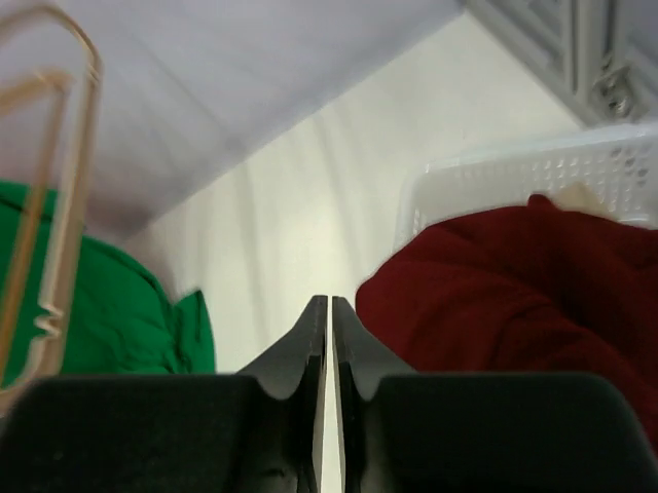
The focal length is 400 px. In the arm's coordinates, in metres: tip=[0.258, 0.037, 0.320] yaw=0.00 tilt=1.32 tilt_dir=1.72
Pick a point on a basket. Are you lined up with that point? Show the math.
Basket: pixel (613, 159)
Going straight down, the gripper lands at: (491, 379)
Gap right in the image ~ 0.145 m
Gap up in the image ~ 0.173 m
Image right, in the arm's axes = (cos(yaw), sin(yaw)) = (cos(0.00), sin(0.00)) = (1.000, 0.000)
Image up, in the arm's axes = (-sin(yaw), cos(yaw)) = (0.000, 1.000)
Move = gap right * image right + gap up * image up = 0.145 * (1.000, 0.000) + 0.173 * (0.000, 1.000) = (0.145, 0.173) m
Goal = tip + move = (0.258, 0.037) + (0.145, 0.173) = (0.403, 0.210) m
Distance to move = sqrt(0.145**2 + 0.173**2) = 0.226 m
Lined up (within 0.02 m)? 0.226 >= 0.02, so no
